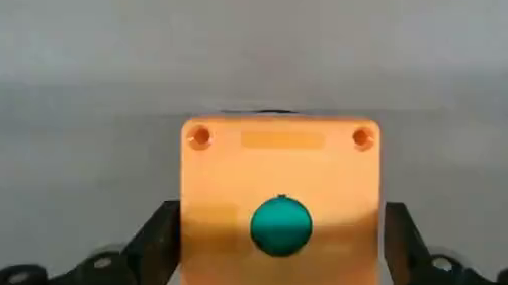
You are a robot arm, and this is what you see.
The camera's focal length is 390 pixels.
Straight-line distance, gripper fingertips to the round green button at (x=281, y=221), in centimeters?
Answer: 1.8 cm.
